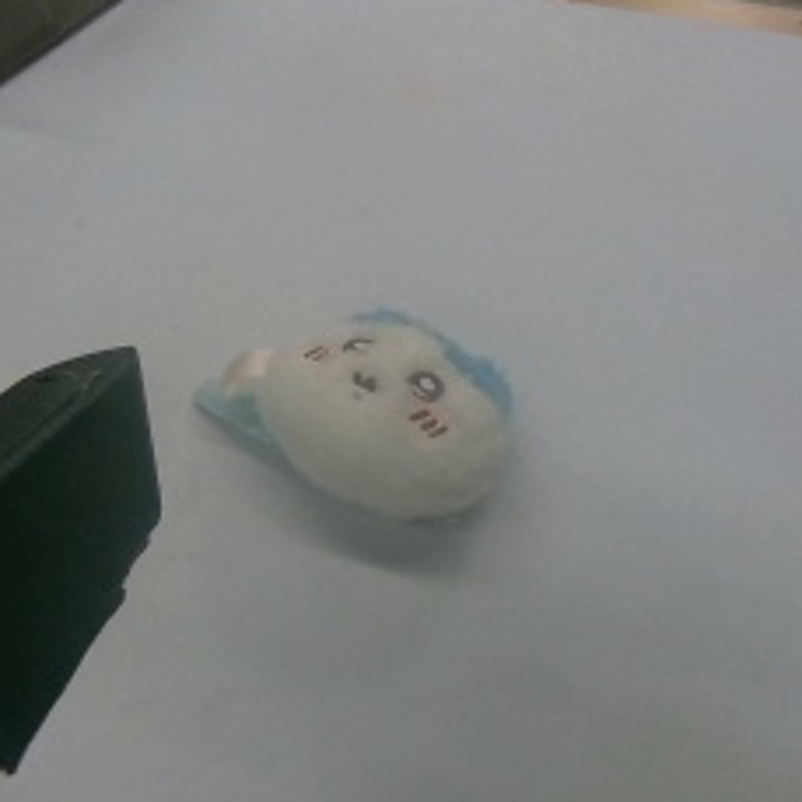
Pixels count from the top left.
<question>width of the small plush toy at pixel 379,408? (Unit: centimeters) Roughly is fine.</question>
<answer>6 centimeters</answer>
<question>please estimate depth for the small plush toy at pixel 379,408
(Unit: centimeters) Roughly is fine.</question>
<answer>17 centimeters</answer>
